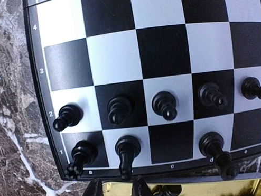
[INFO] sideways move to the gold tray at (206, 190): right: 3 inches
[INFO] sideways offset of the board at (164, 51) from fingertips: right: 1 inch
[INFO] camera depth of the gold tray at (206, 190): 6 inches
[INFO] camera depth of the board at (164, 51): 4 inches
